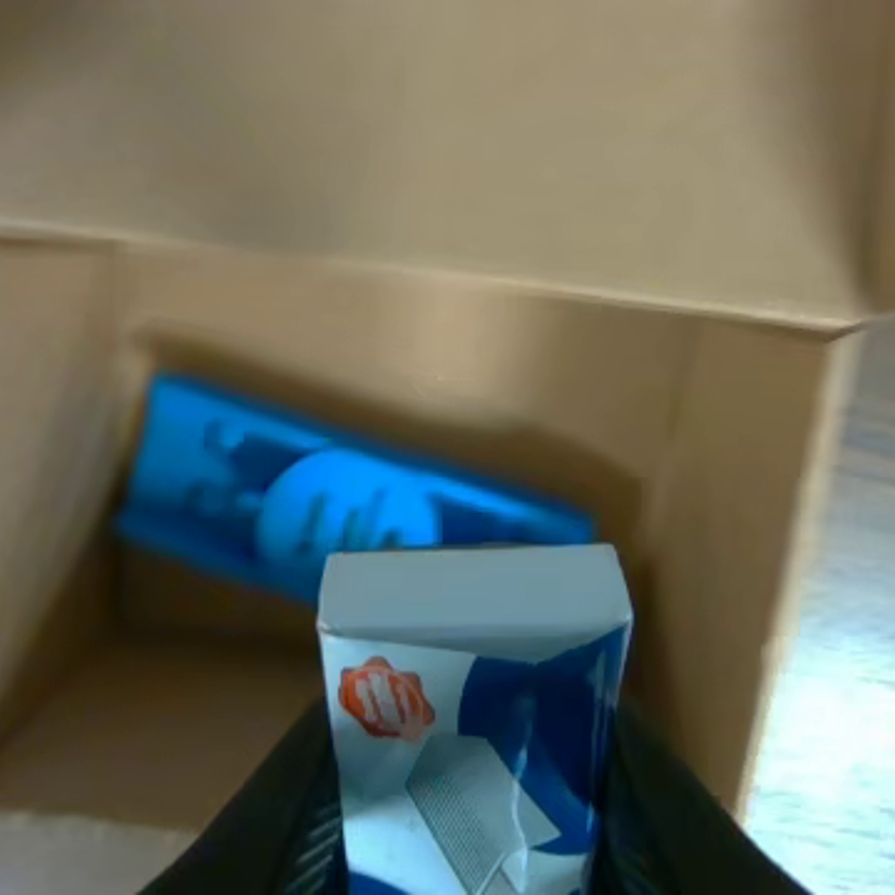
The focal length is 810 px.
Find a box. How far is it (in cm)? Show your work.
Pixel: (473, 635)
Endpoints: (331, 718), (612, 718)
Size in pixels = 612 - 331 = 281 px
Real size ~ 2.6 cm
Distance from the camera = focal length * real size / size in pixels = 810 * 2.6 / 281 = 7.5 cm
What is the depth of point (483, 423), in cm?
26.7
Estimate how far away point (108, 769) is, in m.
0.203
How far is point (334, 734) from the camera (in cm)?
7.8
